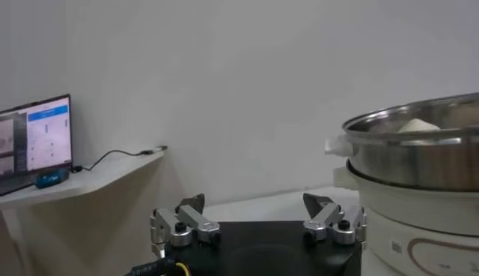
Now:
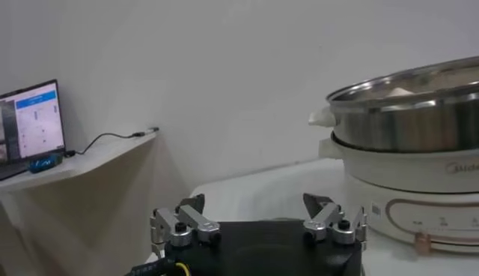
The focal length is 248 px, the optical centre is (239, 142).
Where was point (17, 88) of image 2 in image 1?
[32, 101]
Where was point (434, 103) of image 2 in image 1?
[460, 140]
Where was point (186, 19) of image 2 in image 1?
[201, 42]
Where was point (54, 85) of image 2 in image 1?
[67, 99]
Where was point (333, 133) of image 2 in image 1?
[349, 162]
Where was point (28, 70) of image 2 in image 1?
[44, 85]
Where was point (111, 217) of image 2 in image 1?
[113, 235]
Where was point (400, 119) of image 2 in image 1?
[422, 154]
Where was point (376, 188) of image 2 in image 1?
[395, 224]
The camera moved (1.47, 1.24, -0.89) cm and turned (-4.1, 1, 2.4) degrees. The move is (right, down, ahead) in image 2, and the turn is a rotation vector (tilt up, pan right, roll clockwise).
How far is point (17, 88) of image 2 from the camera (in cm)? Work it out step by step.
In image 1: (32, 101)
Lens distortion: small
Without the rotation = (32, 101) rotated by (4.1, -1, -2.4) degrees = (20, 91)
Parallax in x = 20 − 17 = 3 px, too small to triangulate
Estimated depth ≈ 84.0 cm
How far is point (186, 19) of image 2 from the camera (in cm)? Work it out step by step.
In image 1: (201, 42)
Lens distortion: small
Without the rotation = (201, 42) rotated by (4.1, -1, -2.4) degrees = (191, 22)
Parallax in x = 191 − 186 = 5 px, too small to triangulate
Estimated depth ≈ 71.4 cm
